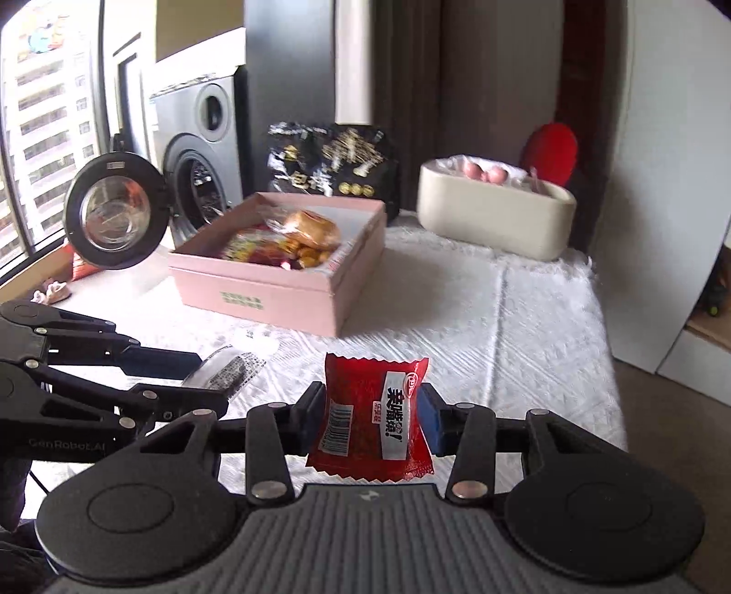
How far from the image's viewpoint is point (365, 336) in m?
0.33

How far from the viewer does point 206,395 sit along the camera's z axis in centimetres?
16.2

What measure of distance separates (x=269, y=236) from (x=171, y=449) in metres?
0.36

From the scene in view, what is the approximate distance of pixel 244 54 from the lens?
0.68m

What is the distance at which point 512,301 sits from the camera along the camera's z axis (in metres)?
0.38

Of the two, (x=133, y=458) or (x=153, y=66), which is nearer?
(x=133, y=458)

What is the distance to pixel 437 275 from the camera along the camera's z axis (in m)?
0.42

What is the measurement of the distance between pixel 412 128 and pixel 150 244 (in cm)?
114.6

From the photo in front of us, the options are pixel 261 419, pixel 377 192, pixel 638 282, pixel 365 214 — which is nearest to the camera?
pixel 261 419

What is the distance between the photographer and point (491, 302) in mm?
376

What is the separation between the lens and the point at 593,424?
0.24 metres

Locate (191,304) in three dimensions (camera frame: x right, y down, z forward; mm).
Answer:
(-205, -6, 354)

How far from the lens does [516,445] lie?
79 millimetres

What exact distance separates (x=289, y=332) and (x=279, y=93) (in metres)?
0.67

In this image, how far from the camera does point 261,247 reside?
376 millimetres

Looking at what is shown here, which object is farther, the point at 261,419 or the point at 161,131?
the point at 161,131

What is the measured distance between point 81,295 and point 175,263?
5.285ft

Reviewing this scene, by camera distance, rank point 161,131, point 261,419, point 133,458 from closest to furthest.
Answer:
1. point 133,458
2. point 261,419
3. point 161,131

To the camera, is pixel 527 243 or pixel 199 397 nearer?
pixel 199 397

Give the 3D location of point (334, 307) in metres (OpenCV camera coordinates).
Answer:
(-0.031, -0.002, 0.301)

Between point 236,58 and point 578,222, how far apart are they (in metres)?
1.16

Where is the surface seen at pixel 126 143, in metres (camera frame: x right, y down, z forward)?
(-1.304, -0.888, 1.311)

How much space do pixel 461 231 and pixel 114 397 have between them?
0.47 meters
